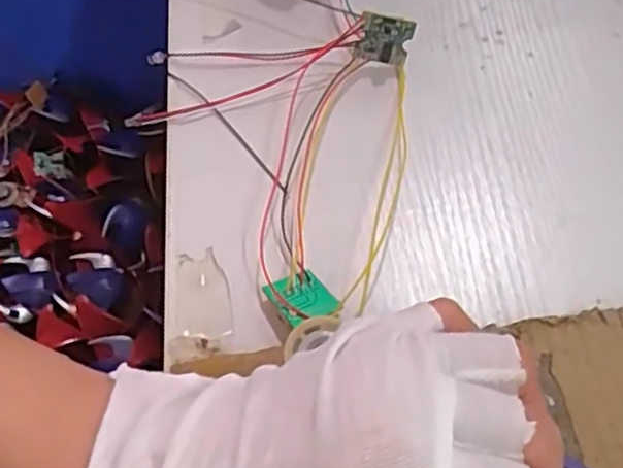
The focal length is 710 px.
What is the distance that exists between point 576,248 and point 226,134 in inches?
6.27

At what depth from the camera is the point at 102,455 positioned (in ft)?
0.628

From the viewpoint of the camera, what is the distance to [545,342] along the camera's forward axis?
0.848 feet

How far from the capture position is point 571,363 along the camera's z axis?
0.837 ft

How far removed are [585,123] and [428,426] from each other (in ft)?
0.676

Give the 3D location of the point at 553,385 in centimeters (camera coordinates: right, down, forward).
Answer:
(8.6, 5.3, 25.1)

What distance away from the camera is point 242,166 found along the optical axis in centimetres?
31.3

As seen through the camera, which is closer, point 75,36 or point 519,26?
point 519,26

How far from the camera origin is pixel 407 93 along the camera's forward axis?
326mm

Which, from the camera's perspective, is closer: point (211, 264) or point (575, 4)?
point (211, 264)

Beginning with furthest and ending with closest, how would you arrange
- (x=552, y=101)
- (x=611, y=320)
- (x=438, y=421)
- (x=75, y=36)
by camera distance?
(x=75, y=36)
(x=552, y=101)
(x=611, y=320)
(x=438, y=421)

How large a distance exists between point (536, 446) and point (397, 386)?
1.56 inches

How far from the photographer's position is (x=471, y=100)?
0.321 m

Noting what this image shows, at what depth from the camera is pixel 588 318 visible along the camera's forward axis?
0.865 feet

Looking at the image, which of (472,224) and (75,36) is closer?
(472,224)

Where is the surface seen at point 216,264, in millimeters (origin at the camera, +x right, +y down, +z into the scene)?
(-38, 12, 290)

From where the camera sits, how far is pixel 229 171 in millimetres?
312

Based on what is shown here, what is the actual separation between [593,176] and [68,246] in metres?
0.468

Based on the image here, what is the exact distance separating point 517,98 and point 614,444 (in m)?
0.157

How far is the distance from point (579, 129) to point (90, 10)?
0.487m

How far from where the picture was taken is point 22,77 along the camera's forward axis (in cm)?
70.1

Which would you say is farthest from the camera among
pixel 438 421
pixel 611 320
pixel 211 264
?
pixel 211 264

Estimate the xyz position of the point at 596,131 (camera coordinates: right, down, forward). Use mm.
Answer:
(128, -46, 314)
